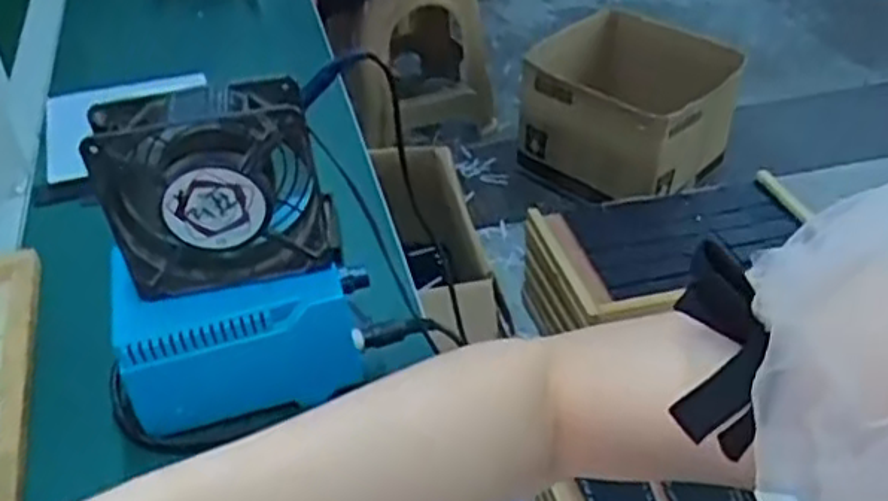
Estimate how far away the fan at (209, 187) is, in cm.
52.7
